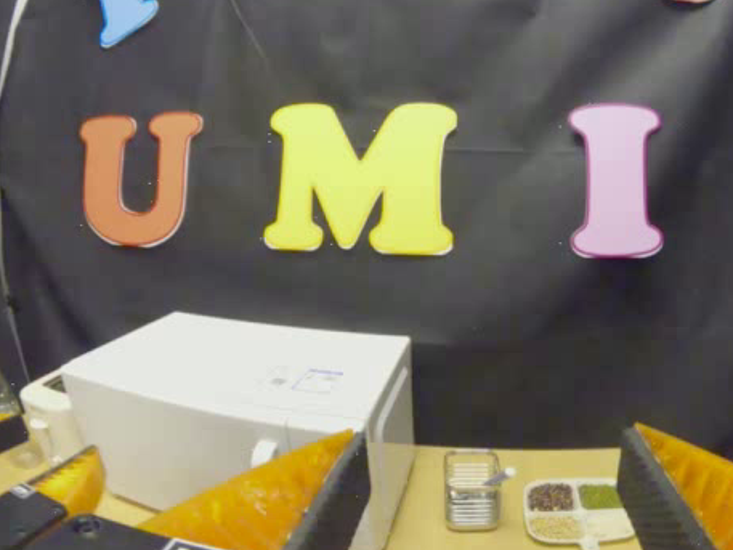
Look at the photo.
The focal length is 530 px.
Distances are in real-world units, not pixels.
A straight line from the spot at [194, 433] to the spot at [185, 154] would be 26.1 inches long.
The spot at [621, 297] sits 32.9 inches from the camera.
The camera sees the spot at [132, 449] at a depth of 23.5 inches.
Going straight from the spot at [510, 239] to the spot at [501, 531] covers 21.9 inches.
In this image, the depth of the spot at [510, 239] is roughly 34.6 inches.
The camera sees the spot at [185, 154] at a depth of 38.6 inches.
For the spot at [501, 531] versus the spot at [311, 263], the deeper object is the spot at [311, 263].
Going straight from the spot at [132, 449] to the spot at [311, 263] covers 20.8 inches.
